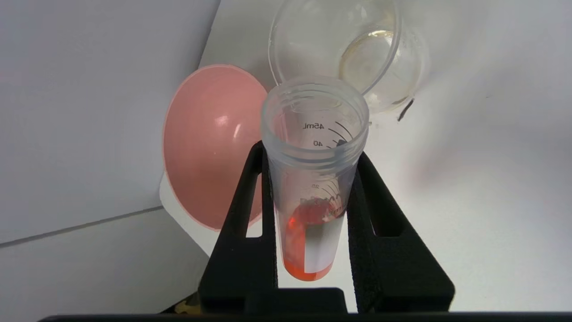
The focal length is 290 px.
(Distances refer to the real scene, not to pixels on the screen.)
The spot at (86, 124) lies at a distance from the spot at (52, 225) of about 12.8 cm.
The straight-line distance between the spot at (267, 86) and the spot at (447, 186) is 19.9 cm.
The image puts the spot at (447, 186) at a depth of 23.2 cm.
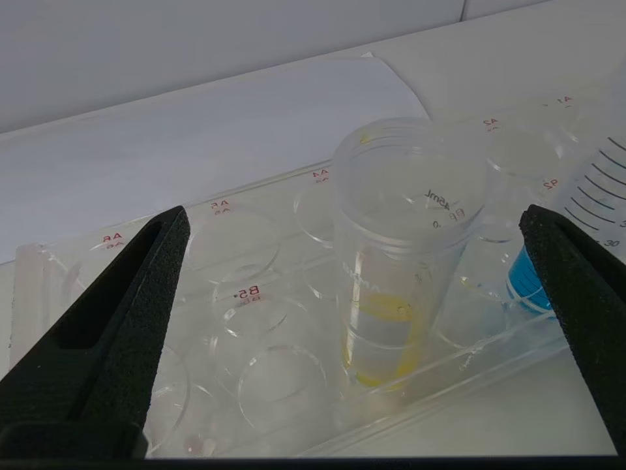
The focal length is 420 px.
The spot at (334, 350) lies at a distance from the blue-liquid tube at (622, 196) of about 12.3 cm.
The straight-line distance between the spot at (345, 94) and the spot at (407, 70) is 5.6 cm.
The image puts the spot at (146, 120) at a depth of 28.3 cm.
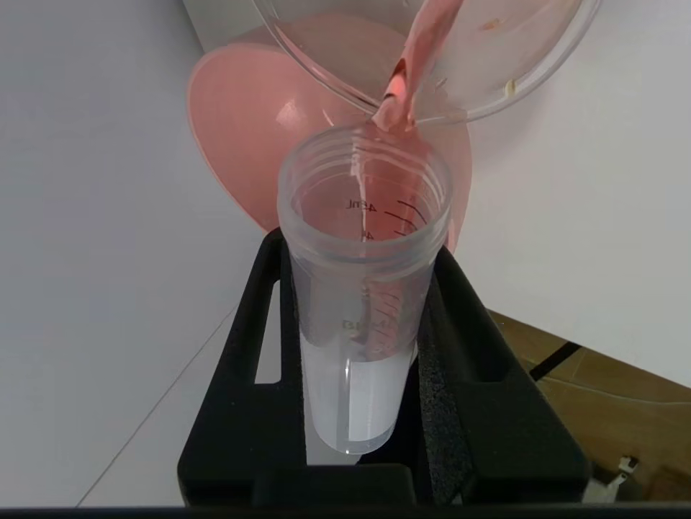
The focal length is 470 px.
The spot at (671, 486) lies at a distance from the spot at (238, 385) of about 270.9 cm.
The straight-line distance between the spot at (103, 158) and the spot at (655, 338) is 35.7 cm.
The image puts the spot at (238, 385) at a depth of 7.8 cm.
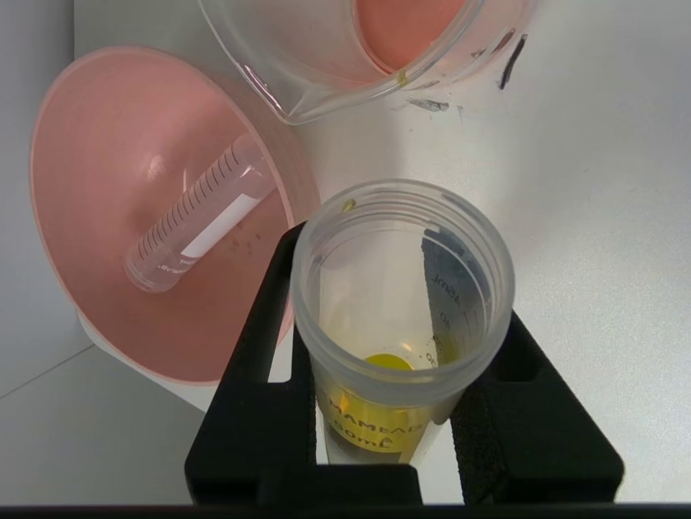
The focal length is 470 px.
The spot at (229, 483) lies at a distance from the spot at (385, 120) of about 19.0 cm.
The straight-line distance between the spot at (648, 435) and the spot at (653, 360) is 4.1 cm.
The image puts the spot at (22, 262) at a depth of 30.1 cm.
